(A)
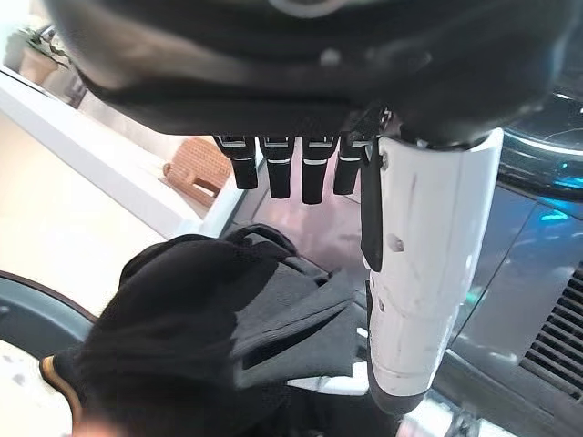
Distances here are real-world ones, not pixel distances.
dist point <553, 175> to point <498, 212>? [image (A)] 5.9 cm
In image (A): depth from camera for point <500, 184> 31.2 cm
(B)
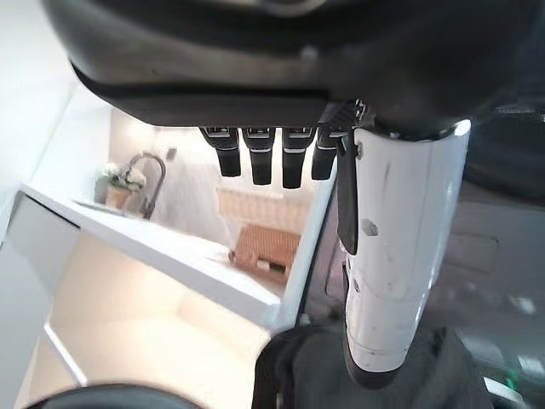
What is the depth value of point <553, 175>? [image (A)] 29.2 cm
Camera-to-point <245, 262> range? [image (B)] 69.0 cm
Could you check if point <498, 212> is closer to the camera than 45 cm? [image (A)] yes
